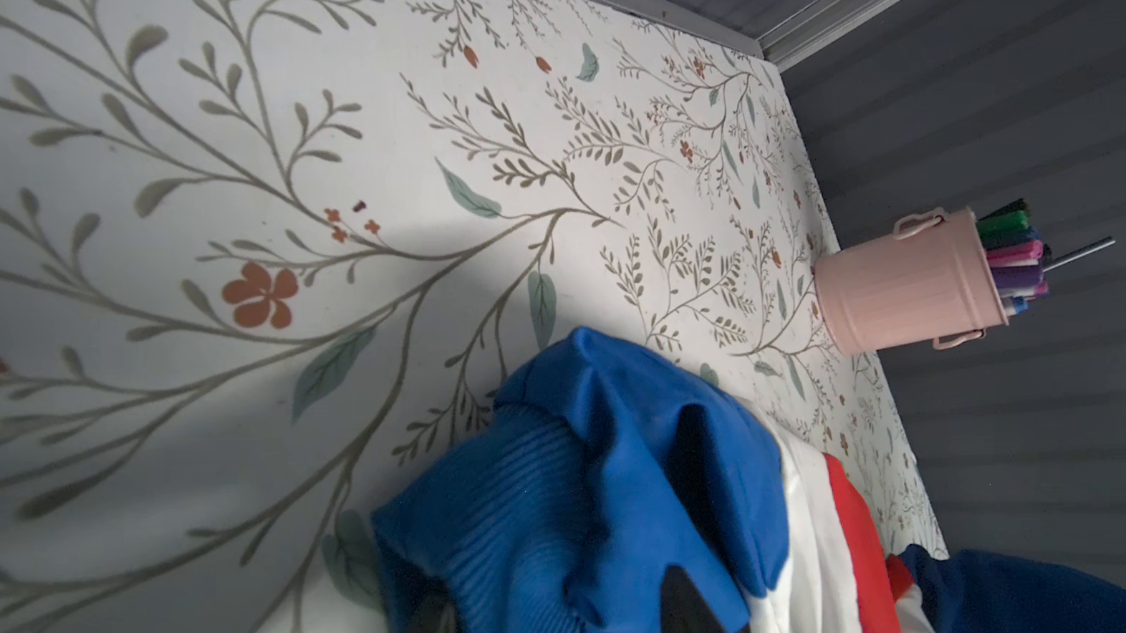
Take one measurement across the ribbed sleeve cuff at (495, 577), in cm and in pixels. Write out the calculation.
Real size ≈ 4.4 cm
Opposite edges: (382, 590), (574, 568)
Size in the image = sqrt((574 - 382)^2 + (590 - 568)^2) = 193 px
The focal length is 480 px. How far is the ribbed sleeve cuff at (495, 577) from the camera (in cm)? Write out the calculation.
Depth = focal length * real size / size in the image = 480 * 4.4 / 193 = 10.9 cm
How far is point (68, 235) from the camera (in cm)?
9.1
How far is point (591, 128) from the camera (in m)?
0.23
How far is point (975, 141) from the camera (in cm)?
50.2
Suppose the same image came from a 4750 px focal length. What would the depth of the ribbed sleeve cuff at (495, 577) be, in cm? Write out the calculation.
Depth = focal length * real size / size in the image = 4750 * 4.4 / 193 = 108.3 cm
